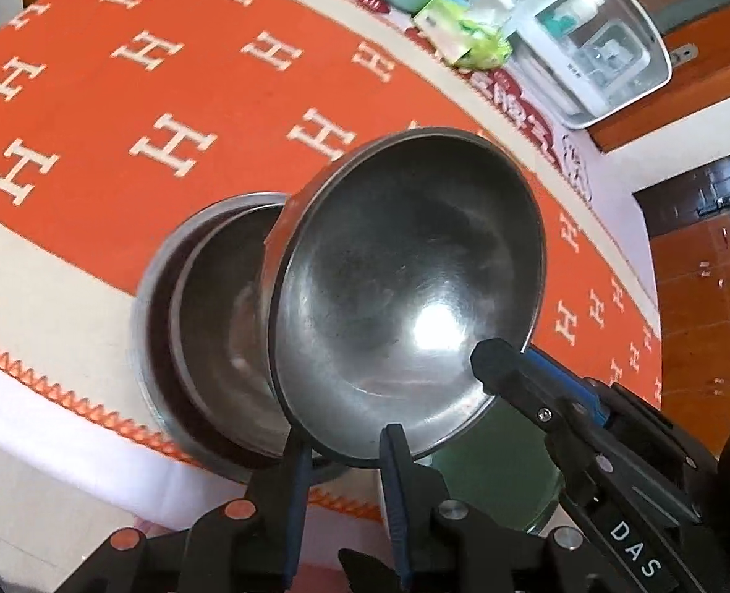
[request] Distance from camera: which is greater, the orange tablecloth at pixel 95,109 or the point at 403,166?
[reply] the orange tablecloth at pixel 95,109
[request] Estimate the distance from the camera to the point at 243,385.
[reply] roughly 162 mm
[request] How far away does the point at 549,346 sit from the point where this was shot?
[reply] roughly 386 mm
[request] Depth comparison between the point at 356,274 and the point at 394,457: which is farther?
[reply] the point at 356,274
[request] Guess how far the point at 214,396 is from the lens.
[reply] roughly 151 mm
[request] How far is the point at 79,145 from me, looking through this camera?
[reply] roughly 188 mm
